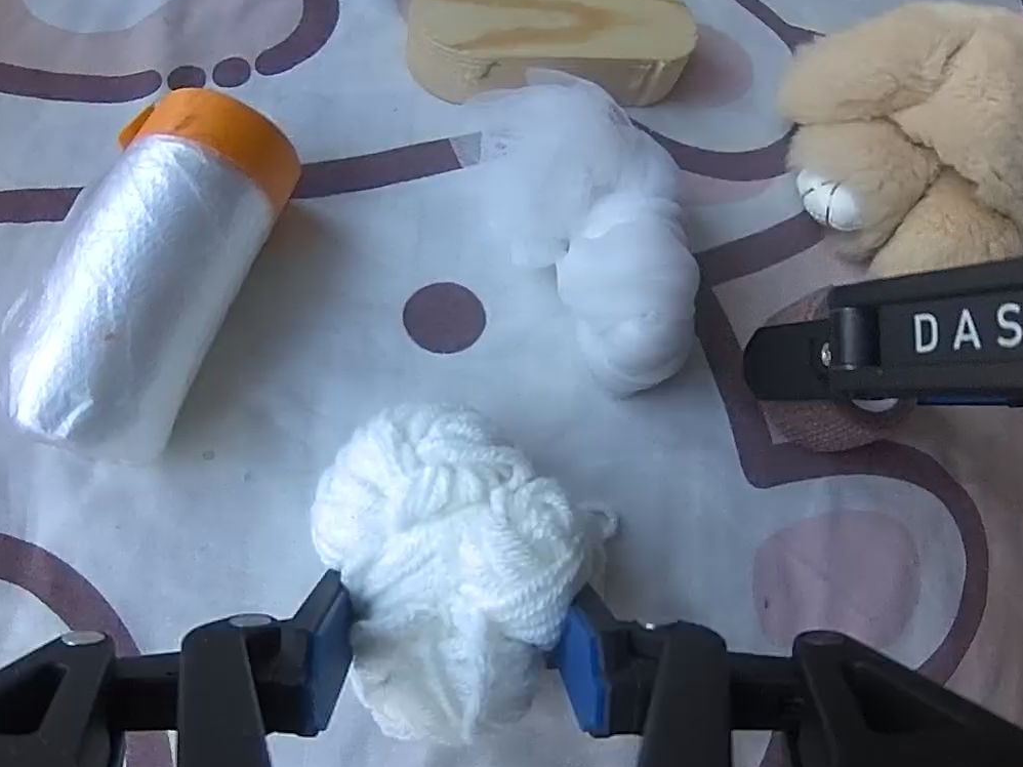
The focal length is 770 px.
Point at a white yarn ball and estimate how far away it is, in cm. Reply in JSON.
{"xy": [464, 558], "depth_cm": 13.2}
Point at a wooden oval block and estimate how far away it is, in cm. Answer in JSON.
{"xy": [482, 26], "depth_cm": 20.7}
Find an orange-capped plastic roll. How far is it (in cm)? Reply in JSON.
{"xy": [106, 340], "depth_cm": 15.0}
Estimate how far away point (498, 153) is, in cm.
18.5
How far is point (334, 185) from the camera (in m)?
0.21
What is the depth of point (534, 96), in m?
0.18
